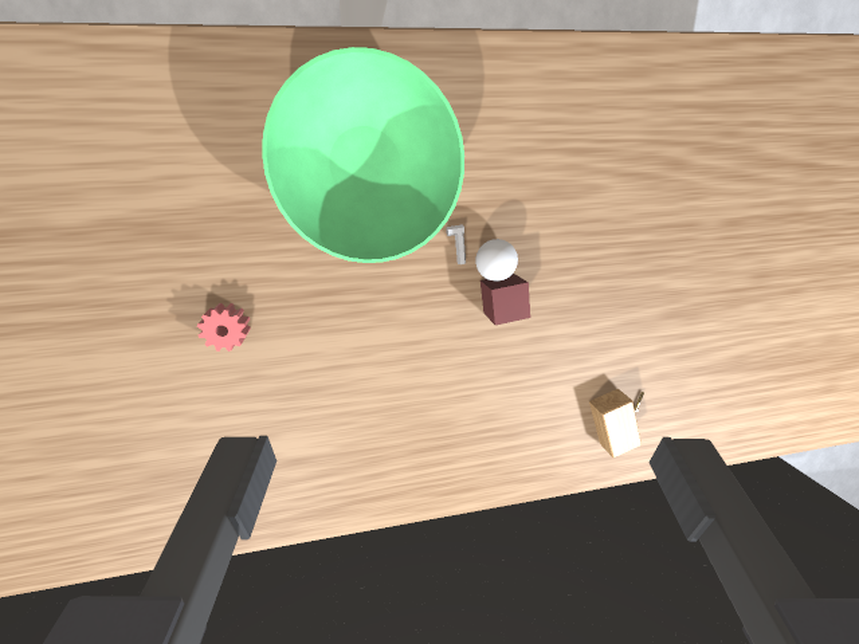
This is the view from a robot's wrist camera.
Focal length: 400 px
Q1. What's the range from the camera to the ball at (497, 259), in centimetres?
A1. 38.0 cm or so.

Q2. Is the gripper currently to the right of the ball at (497, 259), so that it must move left?
A2. No.

Q3. Is the cube at (505, 299) beyond where the jaws end up after a 10 cm advance along their pointing direction?
A3. Yes.

Q4. So if I just push forward from here, do I pass within 4 cm of the bowl at (363, 154)?
A4. No.

Q5. Sighting down the gripper, is the hex key at (458, 242) within 4 cm of that line?
A5. No.

